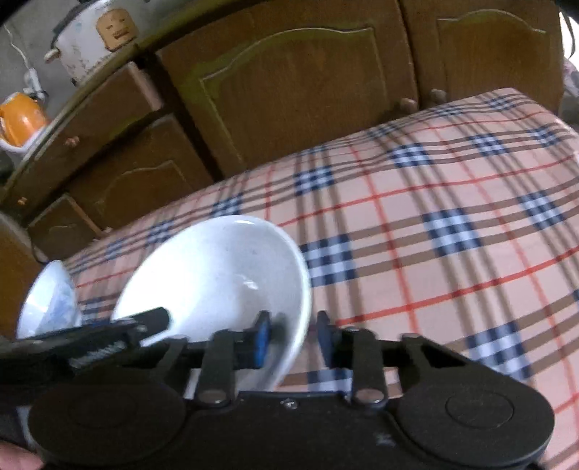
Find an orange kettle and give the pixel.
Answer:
(21, 115)

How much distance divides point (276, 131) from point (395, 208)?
280 millimetres

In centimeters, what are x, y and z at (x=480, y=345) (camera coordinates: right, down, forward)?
(11.2, 5.5, 12.4)

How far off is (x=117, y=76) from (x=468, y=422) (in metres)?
0.507

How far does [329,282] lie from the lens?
0.188 meters

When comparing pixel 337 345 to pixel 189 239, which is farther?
pixel 189 239

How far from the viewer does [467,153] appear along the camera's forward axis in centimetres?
21.8

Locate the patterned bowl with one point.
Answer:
[47,303]

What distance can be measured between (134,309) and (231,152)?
1.113 feet

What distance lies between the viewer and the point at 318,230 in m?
0.219

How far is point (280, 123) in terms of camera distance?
0.395 meters

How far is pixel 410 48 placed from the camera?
0.927ft

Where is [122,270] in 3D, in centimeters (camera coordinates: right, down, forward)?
(-21.1, 2.2, 29.2)

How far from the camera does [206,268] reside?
0.645 ft

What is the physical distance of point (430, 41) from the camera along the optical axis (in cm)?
26.5

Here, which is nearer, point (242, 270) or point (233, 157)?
point (242, 270)

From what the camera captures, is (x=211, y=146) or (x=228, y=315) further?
(x=211, y=146)

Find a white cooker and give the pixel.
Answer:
[94, 32]

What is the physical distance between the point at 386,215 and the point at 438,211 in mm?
43

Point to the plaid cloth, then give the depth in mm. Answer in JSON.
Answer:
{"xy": [452, 224], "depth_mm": 178}

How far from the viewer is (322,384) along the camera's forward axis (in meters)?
0.147
